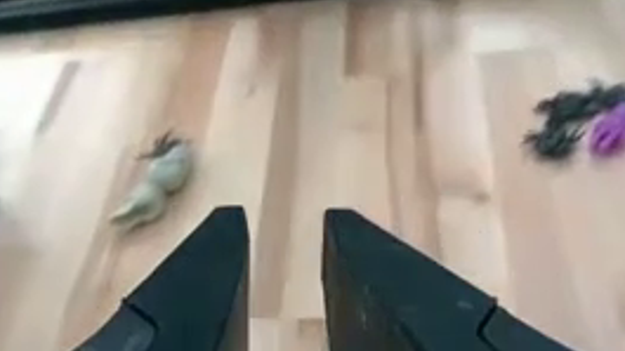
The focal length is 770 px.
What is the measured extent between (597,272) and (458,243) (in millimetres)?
65

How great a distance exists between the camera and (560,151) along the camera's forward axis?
44.1cm

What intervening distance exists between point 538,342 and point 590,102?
1.363 ft

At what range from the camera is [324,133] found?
48.1 centimetres

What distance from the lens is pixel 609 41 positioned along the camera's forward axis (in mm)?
496

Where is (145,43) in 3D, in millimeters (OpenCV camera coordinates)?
(-130, -102, 577)

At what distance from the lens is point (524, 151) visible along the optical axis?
1.463 ft

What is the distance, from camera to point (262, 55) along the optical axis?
0.55 meters

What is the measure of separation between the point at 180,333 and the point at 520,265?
0.35 meters

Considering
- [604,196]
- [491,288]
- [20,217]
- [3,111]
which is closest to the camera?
[491,288]

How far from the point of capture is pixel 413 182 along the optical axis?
44.2 centimetres

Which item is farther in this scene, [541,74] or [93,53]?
[93,53]

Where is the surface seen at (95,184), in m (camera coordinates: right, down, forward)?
(-0.140, 0.006, 0.481)

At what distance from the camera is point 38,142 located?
51.8cm

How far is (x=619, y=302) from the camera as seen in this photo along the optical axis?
0.37 m

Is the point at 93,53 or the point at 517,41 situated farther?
the point at 93,53

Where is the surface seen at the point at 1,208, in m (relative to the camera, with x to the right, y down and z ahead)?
(-0.202, 0.022, 0.479)

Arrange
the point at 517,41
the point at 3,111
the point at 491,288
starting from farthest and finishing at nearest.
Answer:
the point at 3,111
the point at 517,41
the point at 491,288

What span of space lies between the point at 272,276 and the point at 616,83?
0.23 metres

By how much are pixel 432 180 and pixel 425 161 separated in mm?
15

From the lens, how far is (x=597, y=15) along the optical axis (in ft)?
1.69

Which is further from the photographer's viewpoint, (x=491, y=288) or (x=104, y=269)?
(x=104, y=269)

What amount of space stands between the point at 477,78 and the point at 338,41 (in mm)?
104
